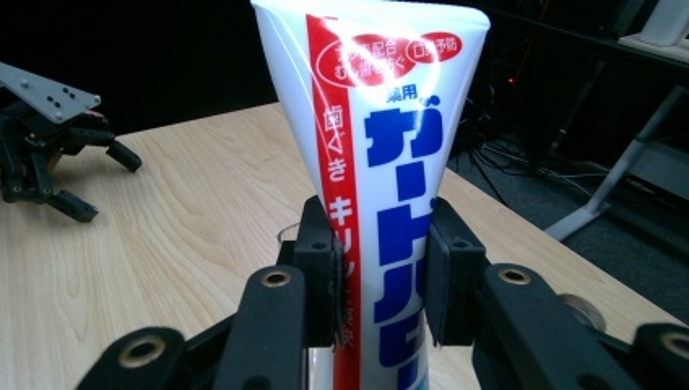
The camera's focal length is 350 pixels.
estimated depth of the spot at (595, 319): 34.3 cm
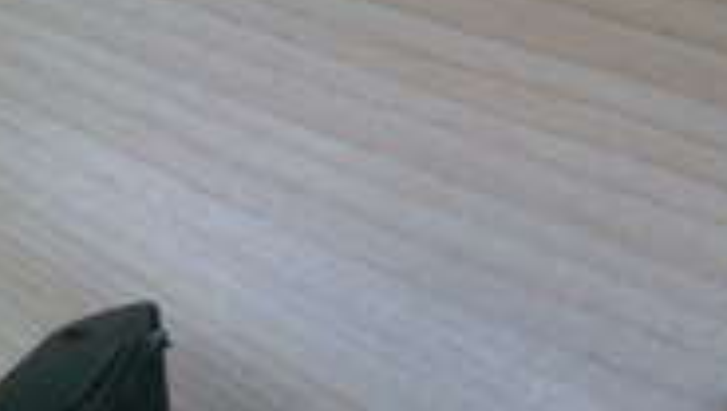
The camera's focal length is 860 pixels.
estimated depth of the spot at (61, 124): 13.8 cm
